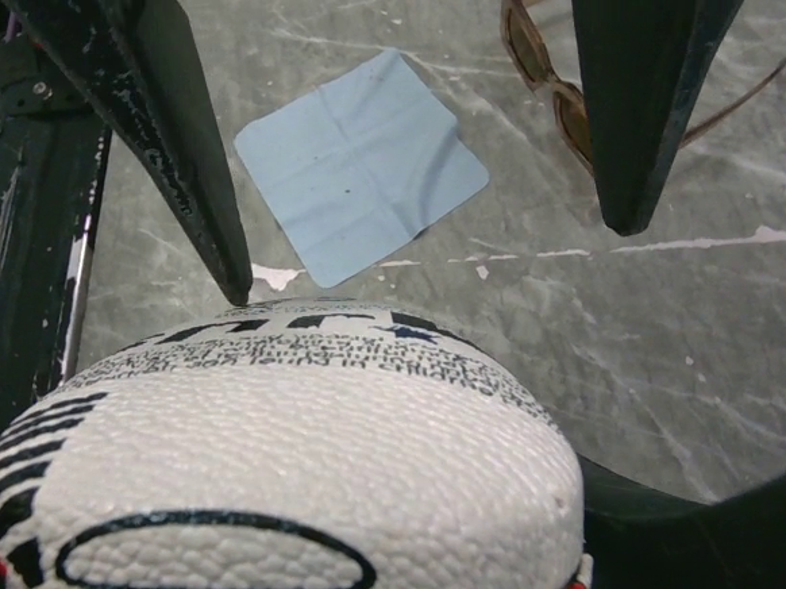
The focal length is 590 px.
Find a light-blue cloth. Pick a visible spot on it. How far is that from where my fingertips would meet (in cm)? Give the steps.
Where the fingertips would meet: at (328, 395), depth ~ 14.9 cm
Light-blue cloth: at (362, 165), depth ~ 38.6 cm
Ahead = object depth - fingertip depth = 38.6 - 14.9 = 23.7 cm
Right of the fingertips ~ 1.3 cm
Down from the fingertips ~ -12.1 cm
Straight-line distance = sqrt(ahead**2 + right**2 + down**2) = sqrt(23.7**2 + 1.3**2 + (-12.1)**2) = 26.6 cm
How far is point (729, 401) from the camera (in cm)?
30.8
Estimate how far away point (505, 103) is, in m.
0.388
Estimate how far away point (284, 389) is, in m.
0.063
